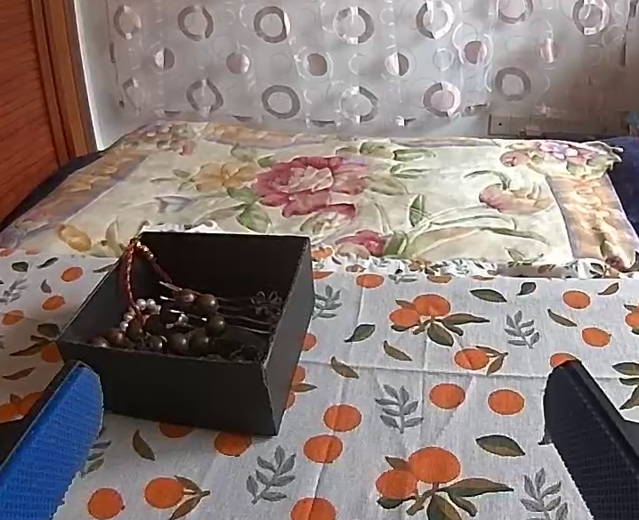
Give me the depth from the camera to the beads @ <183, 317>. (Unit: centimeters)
32.5 centimetres
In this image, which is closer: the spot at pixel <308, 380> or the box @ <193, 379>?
the box @ <193, 379>
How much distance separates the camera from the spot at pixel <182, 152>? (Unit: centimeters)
138.5 centimetres
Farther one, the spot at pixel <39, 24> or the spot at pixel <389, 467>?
the spot at pixel <39, 24>
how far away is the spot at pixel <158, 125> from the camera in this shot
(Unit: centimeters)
150.5 centimetres
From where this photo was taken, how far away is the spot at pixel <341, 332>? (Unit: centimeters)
36.8 centimetres
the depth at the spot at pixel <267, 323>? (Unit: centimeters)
36.9 centimetres
